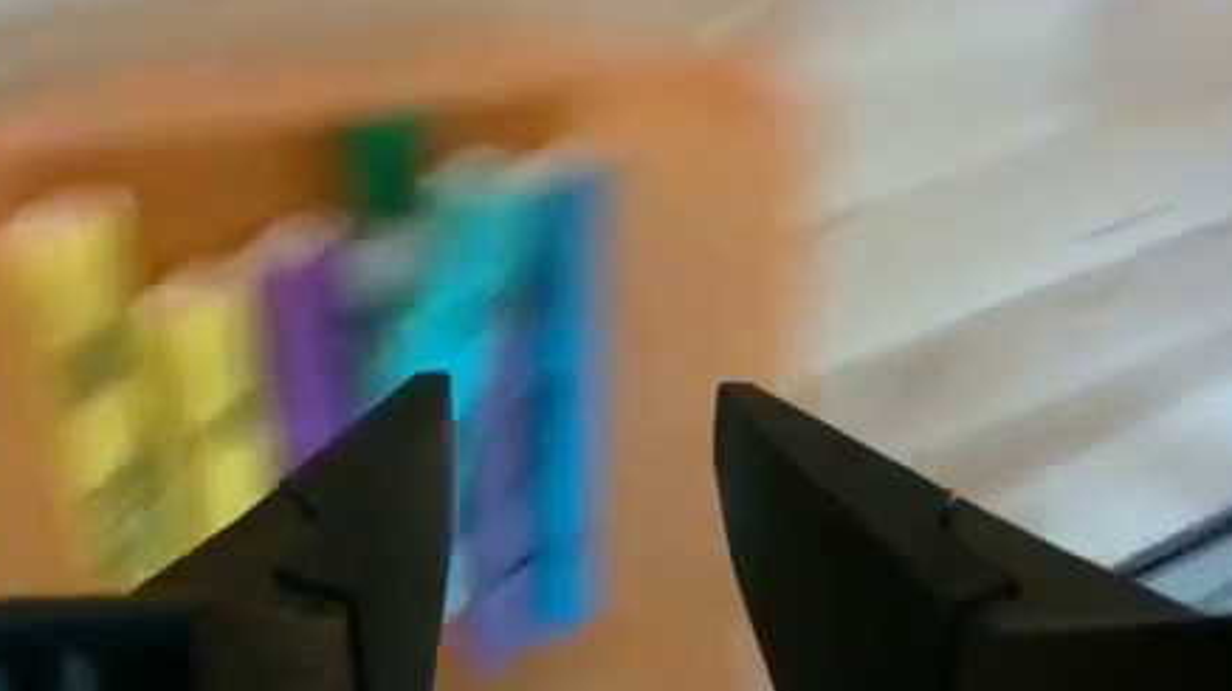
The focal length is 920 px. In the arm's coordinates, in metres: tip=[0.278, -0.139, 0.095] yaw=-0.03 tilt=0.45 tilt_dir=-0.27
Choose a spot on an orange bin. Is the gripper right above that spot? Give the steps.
Orange bin: at (212, 139)
Going straight down, the gripper lands at: (384, 188)
Offset right in the image ~ -0.029 m
Offset up in the image ~ 0.012 m
Image right, in the arm's axes = (cos(yaw), sin(yaw)) = (cos(-0.03), sin(-0.03)) = (1.000, -0.030)
Image up, in the arm's axes = (-sin(yaw), cos(yaw)) = (0.030, 1.000)
Move = offset right * image right + offset up * image up = -0.029 * (1.000, -0.030) + 0.012 * (0.030, 1.000) = (-0.029, 0.013) m
New position = tip + move = (0.278, -0.139) + (-0.029, 0.013) = (0.249, -0.126) m
Length of the move = sqrt((-0.029)**2 + 0.013**2) = 0.032 m
Lined up (within 0.02 m)? 0.032 >= 0.02, so no
